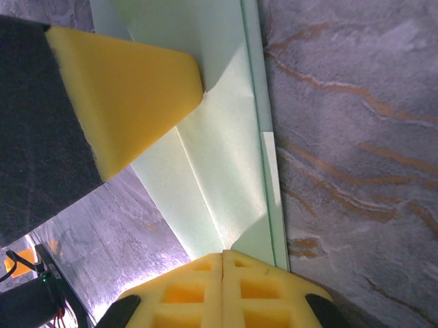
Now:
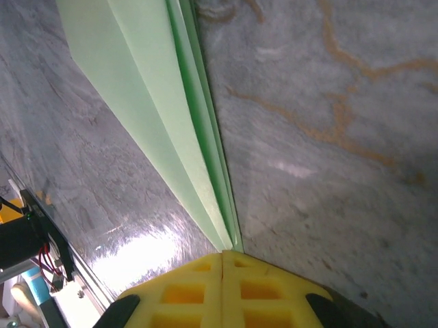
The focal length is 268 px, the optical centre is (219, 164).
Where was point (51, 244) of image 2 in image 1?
[67, 310]
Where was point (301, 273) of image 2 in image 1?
moved
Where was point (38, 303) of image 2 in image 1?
out of view
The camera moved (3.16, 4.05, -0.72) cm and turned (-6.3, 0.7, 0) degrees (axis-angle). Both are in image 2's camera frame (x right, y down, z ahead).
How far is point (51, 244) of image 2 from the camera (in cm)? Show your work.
In image 1: (67, 310)
Lens distortion: small
With the camera's turn undone = (67, 310) rotated by (6.3, -0.7, 0) degrees = (71, 275)
Shift in y = 275 - 244 = 31 px
Pixels from centre = 275 - 164 = 111 px
Depth = (focal length × move down - pixels from centre × move ahead) / shift = (268 × 4.05 - 111 × (-0.72)) / 31 = (1085.4 - (-79.92)) / 31 = 1165.32 / 31 = 37.6 cm
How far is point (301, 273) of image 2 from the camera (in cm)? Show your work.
In image 1: it moved, so can't triangulate
Depth by eye ≈ 7.2 cm
